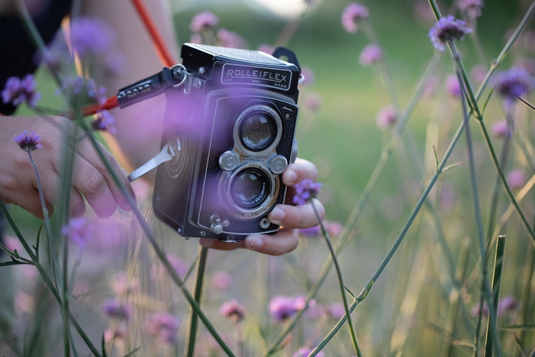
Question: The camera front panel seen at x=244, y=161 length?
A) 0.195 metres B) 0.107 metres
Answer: B)

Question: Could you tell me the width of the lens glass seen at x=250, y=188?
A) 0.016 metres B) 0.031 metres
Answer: B)

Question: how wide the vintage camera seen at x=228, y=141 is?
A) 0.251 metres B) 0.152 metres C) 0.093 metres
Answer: C)

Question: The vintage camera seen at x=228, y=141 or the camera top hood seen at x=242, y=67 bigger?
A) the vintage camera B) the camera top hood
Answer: A)

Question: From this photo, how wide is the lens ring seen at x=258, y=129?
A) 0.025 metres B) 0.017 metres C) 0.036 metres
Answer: C)

